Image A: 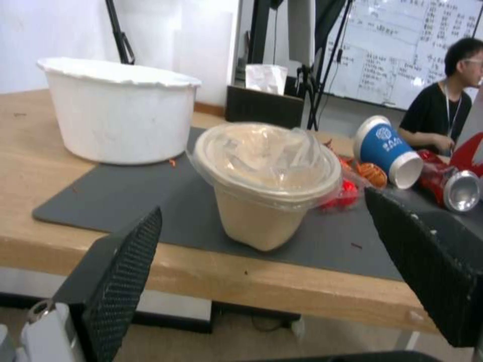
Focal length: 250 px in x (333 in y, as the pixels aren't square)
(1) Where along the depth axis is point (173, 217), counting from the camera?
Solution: 10.0 inches
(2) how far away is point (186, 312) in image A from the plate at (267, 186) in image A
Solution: 40.1 inches
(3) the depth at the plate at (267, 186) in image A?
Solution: 7.2 inches
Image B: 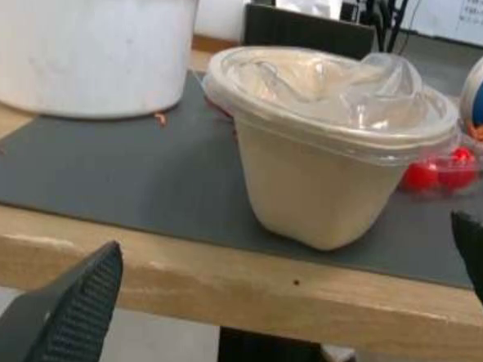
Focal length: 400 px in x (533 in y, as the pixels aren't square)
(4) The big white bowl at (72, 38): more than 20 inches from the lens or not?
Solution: no
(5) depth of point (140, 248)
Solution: 7.8 inches
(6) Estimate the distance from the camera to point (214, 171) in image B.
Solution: 11.3 inches
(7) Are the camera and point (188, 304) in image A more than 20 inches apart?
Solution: yes
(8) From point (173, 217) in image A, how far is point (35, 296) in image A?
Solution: 47.2 inches
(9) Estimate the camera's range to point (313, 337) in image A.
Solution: 45.8 inches
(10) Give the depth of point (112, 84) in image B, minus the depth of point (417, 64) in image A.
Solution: -85.8 inches
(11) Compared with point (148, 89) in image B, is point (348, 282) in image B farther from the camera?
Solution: no
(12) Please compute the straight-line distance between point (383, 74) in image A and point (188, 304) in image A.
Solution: 101.2 inches
